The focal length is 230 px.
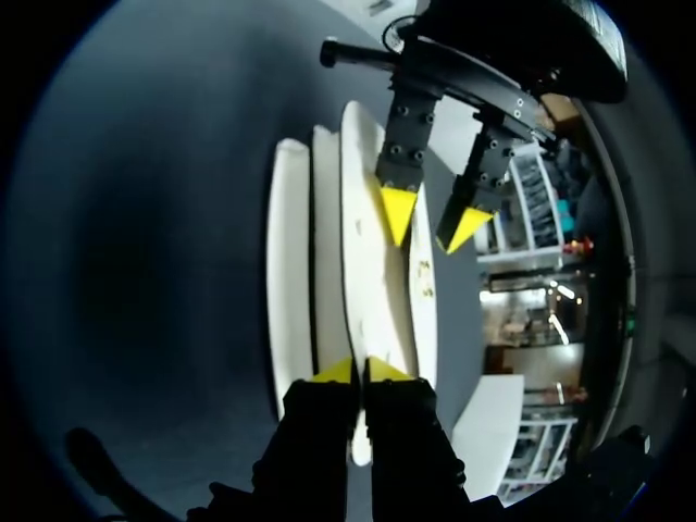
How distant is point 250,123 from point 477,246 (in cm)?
258.0

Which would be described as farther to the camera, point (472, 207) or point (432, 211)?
point (432, 211)

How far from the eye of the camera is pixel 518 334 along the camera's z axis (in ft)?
10.216

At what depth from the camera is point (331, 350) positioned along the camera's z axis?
127 millimetres

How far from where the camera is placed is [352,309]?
0.104m

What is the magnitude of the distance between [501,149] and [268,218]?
152 mm

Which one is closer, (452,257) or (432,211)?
(432,211)

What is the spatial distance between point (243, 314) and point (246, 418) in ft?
0.211

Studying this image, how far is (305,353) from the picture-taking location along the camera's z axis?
13.2 cm

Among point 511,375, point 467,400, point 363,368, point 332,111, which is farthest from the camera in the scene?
point 511,375

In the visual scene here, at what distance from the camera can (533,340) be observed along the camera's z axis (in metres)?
2.894

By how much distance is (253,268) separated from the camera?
0.418ft

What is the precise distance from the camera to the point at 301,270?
0.460 ft

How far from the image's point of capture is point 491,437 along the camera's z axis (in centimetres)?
32.5

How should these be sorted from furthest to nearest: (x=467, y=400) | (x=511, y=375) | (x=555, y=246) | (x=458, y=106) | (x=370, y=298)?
1. (x=555, y=246)
2. (x=511, y=375)
3. (x=467, y=400)
4. (x=458, y=106)
5. (x=370, y=298)

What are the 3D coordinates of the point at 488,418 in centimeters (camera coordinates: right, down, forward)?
(29.0, 33.0, 38.0)

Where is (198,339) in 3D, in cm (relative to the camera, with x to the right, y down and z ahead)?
(-8.3, 3.6, 9.5)

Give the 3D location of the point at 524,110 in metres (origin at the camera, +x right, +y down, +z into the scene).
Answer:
(0.094, -0.091, 0.082)

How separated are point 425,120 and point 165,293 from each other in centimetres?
16.3

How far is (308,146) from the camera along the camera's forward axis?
16.7cm

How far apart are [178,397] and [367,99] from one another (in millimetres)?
363

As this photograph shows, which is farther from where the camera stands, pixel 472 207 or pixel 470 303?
pixel 470 303

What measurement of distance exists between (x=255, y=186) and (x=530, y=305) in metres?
4.063
